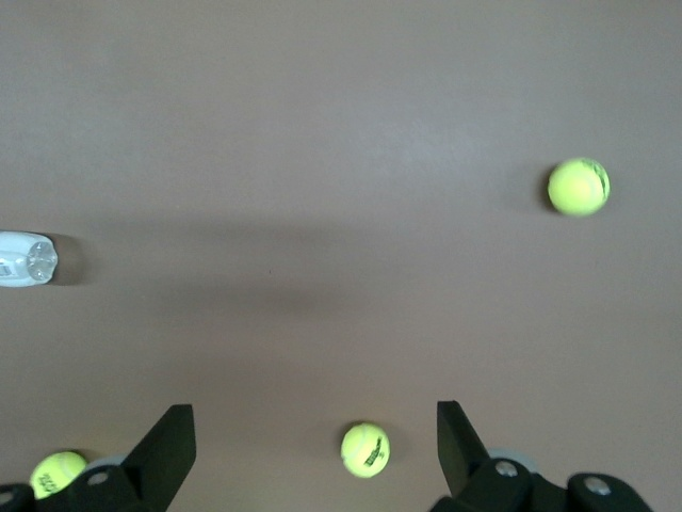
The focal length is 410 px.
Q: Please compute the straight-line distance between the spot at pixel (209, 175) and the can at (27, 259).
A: About 9.9 inches apart.
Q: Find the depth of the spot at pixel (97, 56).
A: 21.0 inches.
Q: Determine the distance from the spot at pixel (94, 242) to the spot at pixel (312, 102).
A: About 14.4 inches apart.
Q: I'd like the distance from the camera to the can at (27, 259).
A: Maybe 20.5 inches.
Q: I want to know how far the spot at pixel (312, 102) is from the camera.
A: Roughly 21.1 inches from the viewpoint.
